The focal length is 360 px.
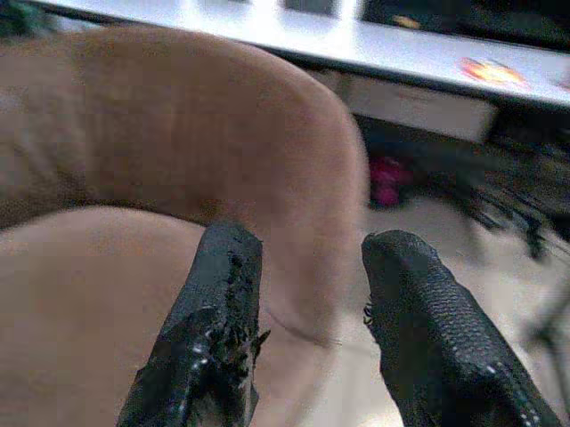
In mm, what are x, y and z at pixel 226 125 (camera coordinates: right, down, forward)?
(-110, -160, 691)

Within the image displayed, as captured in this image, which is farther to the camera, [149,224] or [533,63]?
[533,63]

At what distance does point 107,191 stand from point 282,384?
56.1 cm

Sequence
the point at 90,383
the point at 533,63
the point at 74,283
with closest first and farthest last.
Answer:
the point at 90,383 < the point at 74,283 < the point at 533,63

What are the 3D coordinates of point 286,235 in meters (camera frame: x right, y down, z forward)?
(0.003, 0.039, 0.550)

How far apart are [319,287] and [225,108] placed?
38.9 cm

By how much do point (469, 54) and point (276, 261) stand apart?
31.33 inches

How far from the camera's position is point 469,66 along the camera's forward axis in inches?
31.81

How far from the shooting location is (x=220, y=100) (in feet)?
2.27

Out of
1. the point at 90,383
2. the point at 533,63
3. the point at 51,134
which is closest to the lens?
the point at 90,383

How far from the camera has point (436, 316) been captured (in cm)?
6.7

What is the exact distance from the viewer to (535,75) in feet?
2.72

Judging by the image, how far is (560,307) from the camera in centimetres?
92.7

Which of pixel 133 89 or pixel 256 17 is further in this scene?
pixel 256 17

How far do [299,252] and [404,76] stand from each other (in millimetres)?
459

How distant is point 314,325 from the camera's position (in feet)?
1.77

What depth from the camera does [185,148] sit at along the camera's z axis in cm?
72.5

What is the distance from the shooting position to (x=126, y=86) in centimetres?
72.0

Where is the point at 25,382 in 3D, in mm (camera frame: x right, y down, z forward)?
(-327, 219, 456)

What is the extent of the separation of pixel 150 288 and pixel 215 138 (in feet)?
0.99

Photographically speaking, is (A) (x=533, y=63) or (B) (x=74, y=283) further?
(A) (x=533, y=63)

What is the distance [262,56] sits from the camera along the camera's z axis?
0.70 m

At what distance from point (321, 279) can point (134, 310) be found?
11.56 inches
